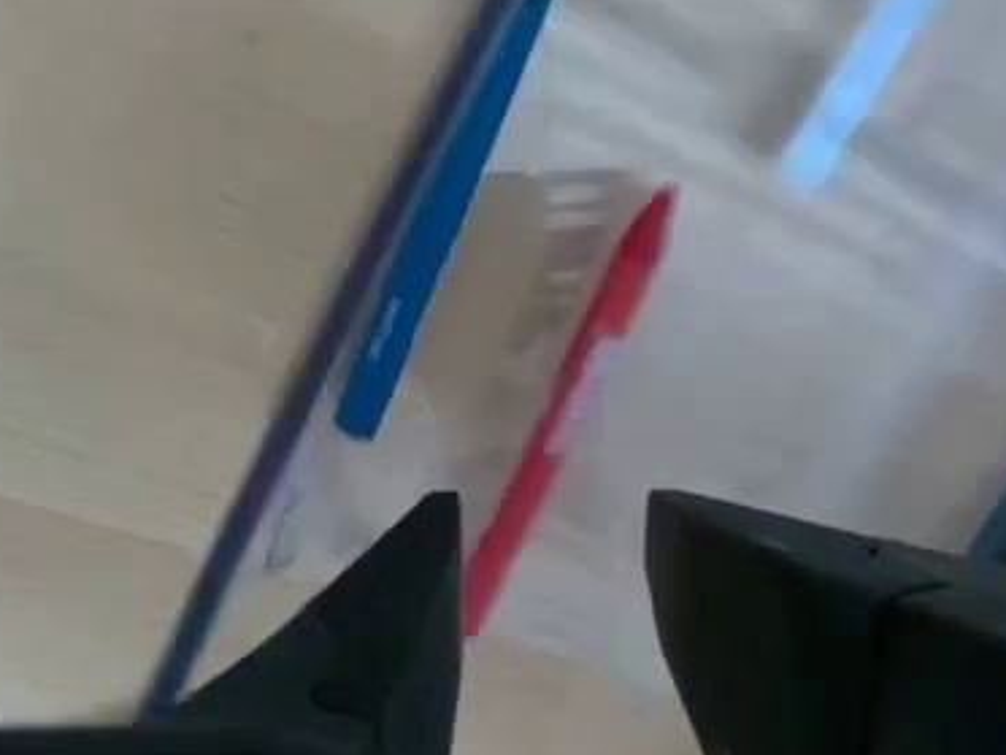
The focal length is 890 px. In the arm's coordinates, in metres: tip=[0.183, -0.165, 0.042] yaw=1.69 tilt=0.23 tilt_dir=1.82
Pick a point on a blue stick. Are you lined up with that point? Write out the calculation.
Blue stick: pixel (423, 253)
Going straight down, the gripper lands at: (464, 385)
Error right in the image ≈ -0.008 m
Error up in the image ≈ 0.024 m
Image right, in the arm's axes = (cos(yaw), sin(yaw)) = (cos(1.69), sin(1.69)) = (-0.119, 0.993)
Image up, in the arm's axes = (-sin(yaw), cos(yaw)) = (-0.993, -0.119)
Move = error right × image right + error up × image up = -0.008 × (-0.119, 0.993) + 0.024 × (-0.993, -0.119) = (-0.023, -0.011) m
New position = tip + move = (0.183, -0.165) + (-0.023, -0.011) = (0.160, -0.176) m
Distance to move = √((-0.023)² + (-0.011)²) = 0.025 m
Lined up (within 0.02 m)? 0.025 ≥ 0.02, so no
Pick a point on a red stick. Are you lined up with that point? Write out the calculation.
Red stick: pixel (566, 415)
Going straight down, the gripper lands at: (464, 385)
Error right in the image ≈ 0.020 m
Error up in the image ≈ -0.008 m
Image right, in the arm's axes = (cos(yaw), sin(yaw)) = (cos(1.69), sin(1.69)) = (-0.119, 0.993)
Image up, in the arm's axes = (-sin(yaw), cos(yaw)) = (-0.993, -0.119)
Move = error right × image right + error up × image up = 0.020 × (-0.119, 0.993) + (-0.008) × (-0.993, -0.119) = (0.006, 0.021) m
New position = tip + move = (0.183, -0.165) + (0.006, 0.021) = (0.189, -0.144) m
Distance to move = √(0.006² + 0.021²) = 0.022 m
Lined up (within 0.02 m)? 0.022 ≥ 0.02, so no
